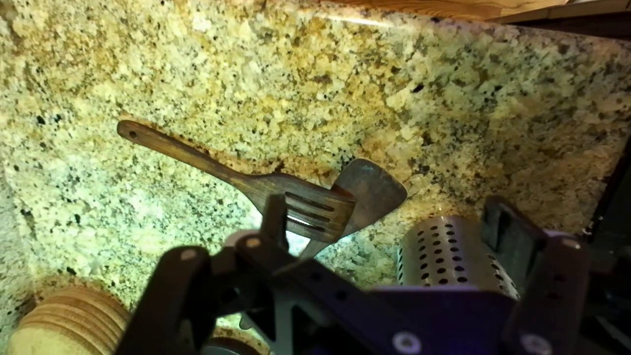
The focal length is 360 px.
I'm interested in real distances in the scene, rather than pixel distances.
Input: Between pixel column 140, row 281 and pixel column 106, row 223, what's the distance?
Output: About 0.103 m
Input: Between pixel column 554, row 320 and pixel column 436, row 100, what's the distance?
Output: About 0.317 m
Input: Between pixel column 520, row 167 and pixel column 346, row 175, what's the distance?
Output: About 0.179 m
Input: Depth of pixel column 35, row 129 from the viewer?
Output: About 0.469 m
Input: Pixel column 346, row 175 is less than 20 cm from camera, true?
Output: No
